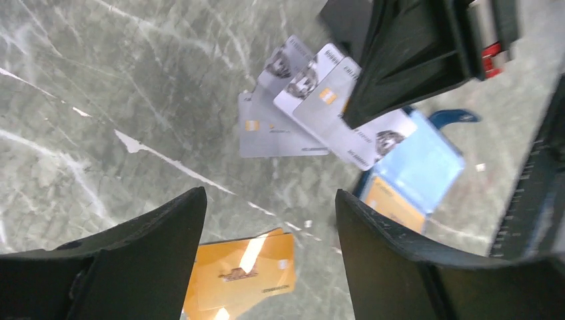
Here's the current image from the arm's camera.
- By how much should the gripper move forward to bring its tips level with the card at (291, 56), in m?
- 0.152 m
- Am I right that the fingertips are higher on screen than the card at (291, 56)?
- no
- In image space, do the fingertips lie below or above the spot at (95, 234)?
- above
